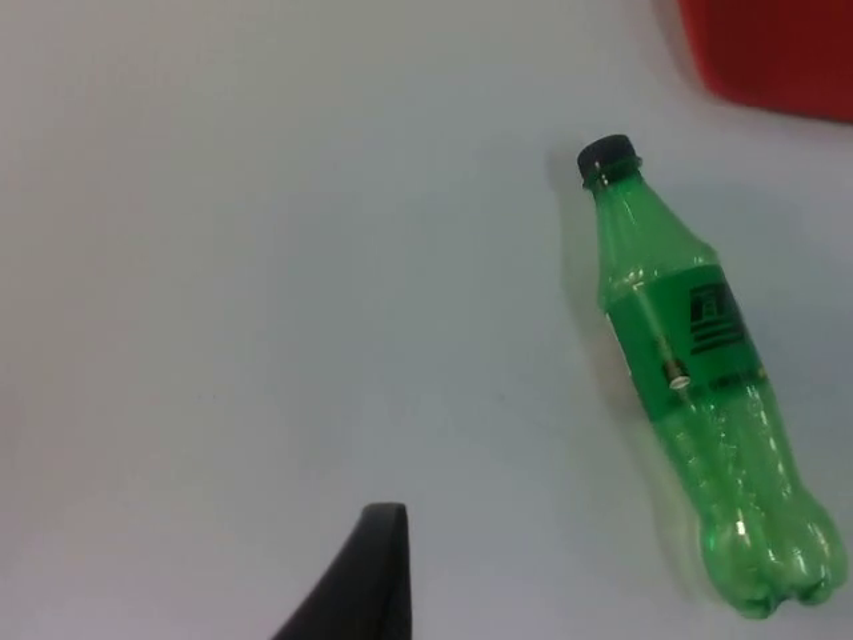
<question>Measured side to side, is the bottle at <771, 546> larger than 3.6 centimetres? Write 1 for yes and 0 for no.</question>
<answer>1</answer>
